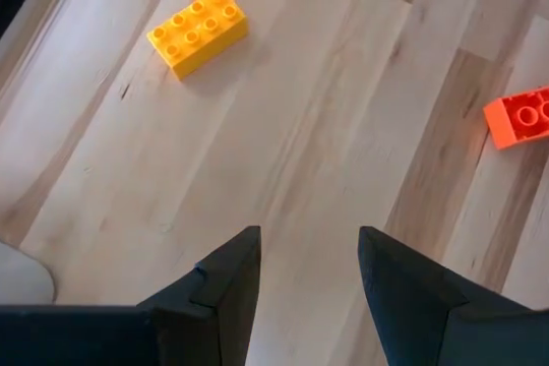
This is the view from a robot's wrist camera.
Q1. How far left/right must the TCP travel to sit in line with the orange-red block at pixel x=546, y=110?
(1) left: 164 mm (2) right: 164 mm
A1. 2

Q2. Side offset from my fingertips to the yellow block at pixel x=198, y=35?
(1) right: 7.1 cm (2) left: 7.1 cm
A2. 2

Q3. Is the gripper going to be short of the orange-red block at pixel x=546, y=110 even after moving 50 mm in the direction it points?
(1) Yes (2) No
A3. 1

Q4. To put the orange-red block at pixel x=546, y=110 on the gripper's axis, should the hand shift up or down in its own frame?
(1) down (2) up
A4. 2

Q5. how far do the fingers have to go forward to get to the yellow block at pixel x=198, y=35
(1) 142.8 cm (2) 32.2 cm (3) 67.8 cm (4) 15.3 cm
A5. 4

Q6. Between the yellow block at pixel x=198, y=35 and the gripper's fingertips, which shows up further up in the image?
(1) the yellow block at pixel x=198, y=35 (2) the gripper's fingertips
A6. 1

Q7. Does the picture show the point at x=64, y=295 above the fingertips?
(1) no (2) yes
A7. 1

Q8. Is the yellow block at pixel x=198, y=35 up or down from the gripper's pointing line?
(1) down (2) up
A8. 2

